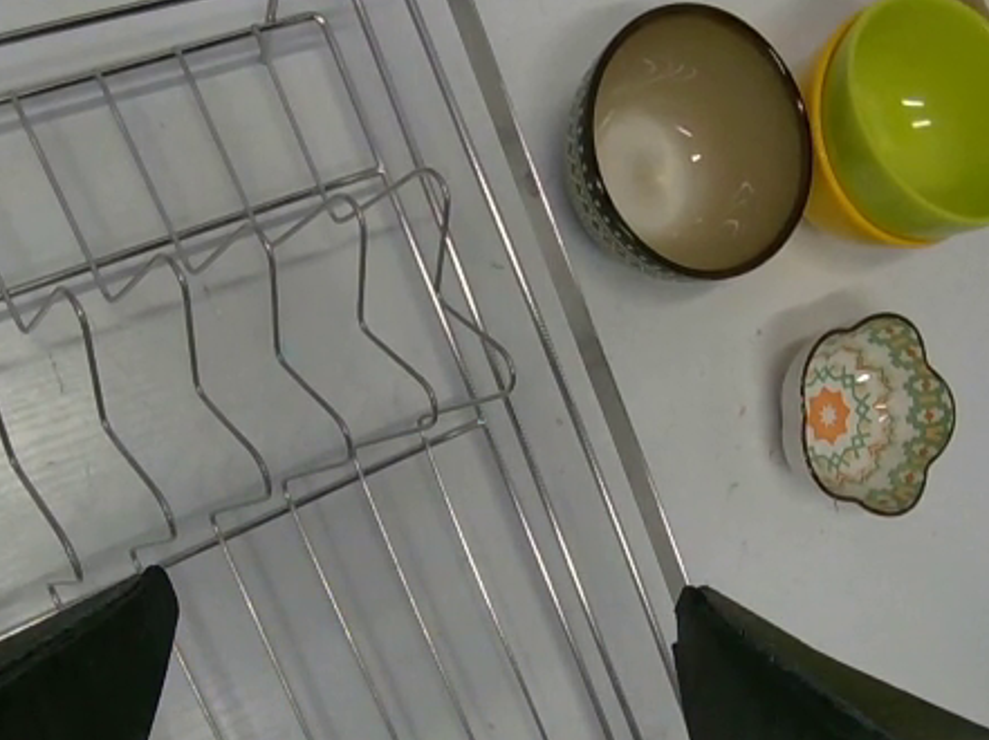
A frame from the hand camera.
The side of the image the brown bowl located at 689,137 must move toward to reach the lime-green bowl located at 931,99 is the right.
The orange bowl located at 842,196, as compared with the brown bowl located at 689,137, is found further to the right in the image.
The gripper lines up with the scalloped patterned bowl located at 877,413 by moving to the right.
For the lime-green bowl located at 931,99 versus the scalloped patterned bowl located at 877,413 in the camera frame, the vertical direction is up.
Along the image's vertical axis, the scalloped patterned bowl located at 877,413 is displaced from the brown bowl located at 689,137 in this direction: down.
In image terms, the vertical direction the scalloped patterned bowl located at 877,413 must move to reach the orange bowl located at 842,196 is up.
